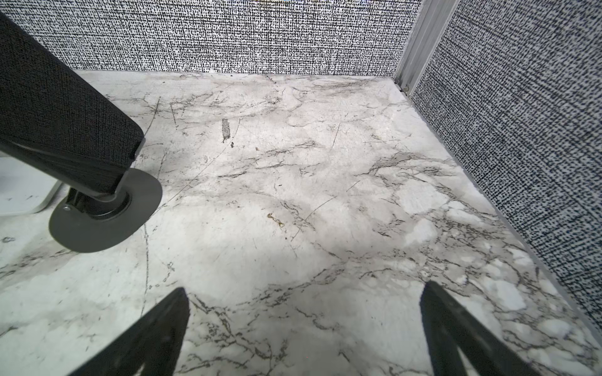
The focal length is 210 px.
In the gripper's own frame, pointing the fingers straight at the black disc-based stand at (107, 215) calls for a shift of 15.9cm to the left and 2.0cm down.
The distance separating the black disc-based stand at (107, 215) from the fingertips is 18.4cm.
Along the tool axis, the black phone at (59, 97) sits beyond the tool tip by 8.3cm.
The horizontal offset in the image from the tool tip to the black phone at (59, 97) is 14.8cm to the left.
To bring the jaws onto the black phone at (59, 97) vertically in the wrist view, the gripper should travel 7.1cm up.
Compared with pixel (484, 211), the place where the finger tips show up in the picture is lower.
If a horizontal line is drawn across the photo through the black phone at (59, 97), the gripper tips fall below it.
